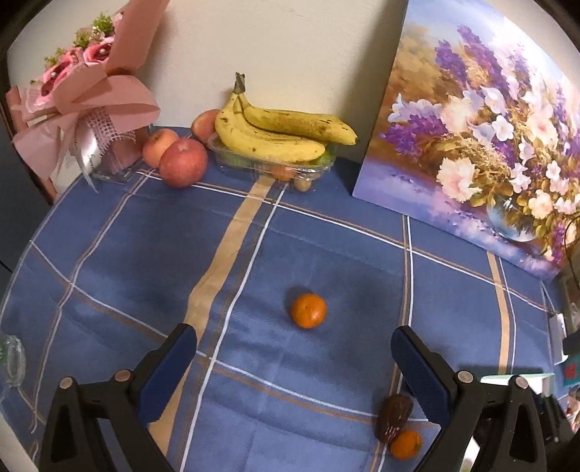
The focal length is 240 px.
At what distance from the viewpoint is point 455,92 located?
0.205 metres

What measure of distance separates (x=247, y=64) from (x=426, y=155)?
313mm

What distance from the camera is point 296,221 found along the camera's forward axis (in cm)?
30.7

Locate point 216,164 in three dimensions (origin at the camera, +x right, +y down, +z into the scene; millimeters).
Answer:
(-122, -120, 364)

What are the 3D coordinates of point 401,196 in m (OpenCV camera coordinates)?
(0.169, -0.063, 0.326)

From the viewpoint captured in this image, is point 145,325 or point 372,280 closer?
point 145,325

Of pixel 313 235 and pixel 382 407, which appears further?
pixel 313 235

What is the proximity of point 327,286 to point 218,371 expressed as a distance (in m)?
0.149

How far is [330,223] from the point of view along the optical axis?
0.311 m

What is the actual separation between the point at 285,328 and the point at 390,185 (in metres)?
0.249

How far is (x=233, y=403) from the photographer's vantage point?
17.4 centimetres

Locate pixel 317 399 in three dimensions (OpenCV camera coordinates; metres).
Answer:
(0.027, 0.156, 0.185)

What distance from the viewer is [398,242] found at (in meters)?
0.306

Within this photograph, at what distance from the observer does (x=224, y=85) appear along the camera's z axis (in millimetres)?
345

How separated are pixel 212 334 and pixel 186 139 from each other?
277 mm

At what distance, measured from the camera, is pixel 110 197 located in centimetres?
30.5

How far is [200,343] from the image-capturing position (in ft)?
0.670

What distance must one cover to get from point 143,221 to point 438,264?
42.7 centimetres

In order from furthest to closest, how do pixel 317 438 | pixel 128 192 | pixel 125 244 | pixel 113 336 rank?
pixel 128 192 > pixel 125 244 > pixel 113 336 > pixel 317 438

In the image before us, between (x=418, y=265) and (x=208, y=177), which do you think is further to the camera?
(x=208, y=177)

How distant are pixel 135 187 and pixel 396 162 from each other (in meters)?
0.404

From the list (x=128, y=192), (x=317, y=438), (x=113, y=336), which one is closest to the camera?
(x=317, y=438)

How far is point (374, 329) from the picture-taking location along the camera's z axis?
0.232m
